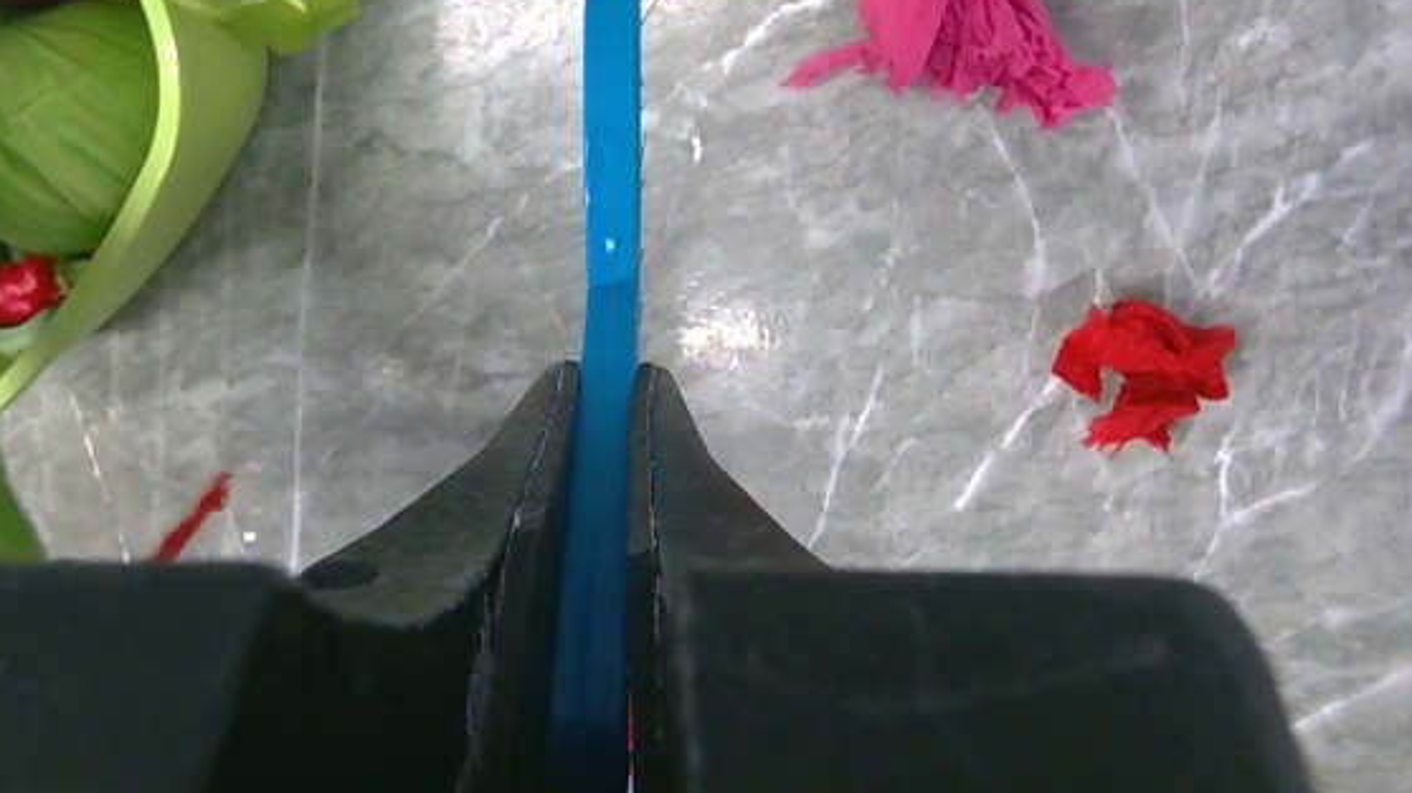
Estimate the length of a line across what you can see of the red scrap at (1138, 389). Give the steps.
Real size ≈ 4.1 cm
Endpoints: (1131, 440), (1152, 305)
Apparent size = √((1152 - 1131)² + (440 - 305)²) = 137 px
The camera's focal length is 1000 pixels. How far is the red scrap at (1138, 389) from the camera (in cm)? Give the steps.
Distance from the camera = focal length × real size / apparent size = 1000 × 4.1 / 137 = 29.9 cm
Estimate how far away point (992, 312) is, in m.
0.329
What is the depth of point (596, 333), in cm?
13.6
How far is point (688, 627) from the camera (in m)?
0.032
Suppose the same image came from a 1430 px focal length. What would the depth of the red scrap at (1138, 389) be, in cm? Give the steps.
Distance from the camera = focal length × real size / apparent size = 1430 × 4.1 / 137 = 42.8 cm
